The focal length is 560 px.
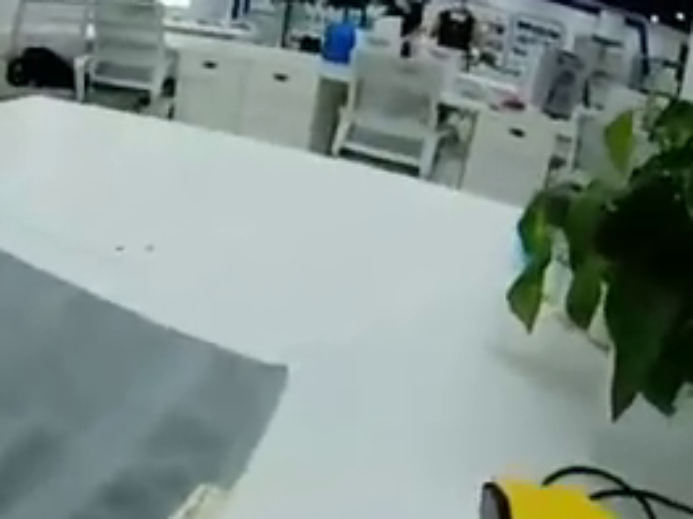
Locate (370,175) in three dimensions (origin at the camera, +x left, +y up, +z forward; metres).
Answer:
(-0.048, 0.159, 1.061)

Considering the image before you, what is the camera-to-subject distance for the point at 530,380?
1.708ft

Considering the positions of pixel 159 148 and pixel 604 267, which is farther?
pixel 159 148

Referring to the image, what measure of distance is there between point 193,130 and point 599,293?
3.039 feet

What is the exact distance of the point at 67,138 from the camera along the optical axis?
92.3cm

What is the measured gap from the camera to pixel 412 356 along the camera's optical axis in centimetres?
51.5

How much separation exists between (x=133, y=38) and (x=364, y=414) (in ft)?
9.81

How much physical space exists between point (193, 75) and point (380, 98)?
1.01 m

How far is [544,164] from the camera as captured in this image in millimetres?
2552

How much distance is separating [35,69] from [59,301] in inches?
102.62

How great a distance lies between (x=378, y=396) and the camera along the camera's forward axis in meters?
0.45

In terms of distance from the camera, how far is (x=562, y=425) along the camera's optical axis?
46.4 cm

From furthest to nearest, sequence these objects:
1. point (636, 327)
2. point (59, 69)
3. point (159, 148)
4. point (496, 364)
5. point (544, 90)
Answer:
point (544, 90) > point (59, 69) > point (159, 148) > point (496, 364) > point (636, 327)

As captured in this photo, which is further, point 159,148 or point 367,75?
point 367,75

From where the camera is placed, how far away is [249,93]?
2.76 meters

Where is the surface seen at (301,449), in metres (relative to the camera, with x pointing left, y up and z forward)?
(0.026, -0.131, 0.373)

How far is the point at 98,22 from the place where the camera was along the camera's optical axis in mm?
2764

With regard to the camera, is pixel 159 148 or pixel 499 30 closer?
pixel 159 148

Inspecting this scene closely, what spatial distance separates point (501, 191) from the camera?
8.679ft

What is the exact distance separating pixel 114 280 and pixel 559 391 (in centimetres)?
45.2

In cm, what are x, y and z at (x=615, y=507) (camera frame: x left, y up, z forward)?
(-22.6, -18.9, 37.6)

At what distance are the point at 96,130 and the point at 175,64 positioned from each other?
79.55 inches

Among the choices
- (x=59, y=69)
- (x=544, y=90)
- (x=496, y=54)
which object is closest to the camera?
(x=59, y=69)
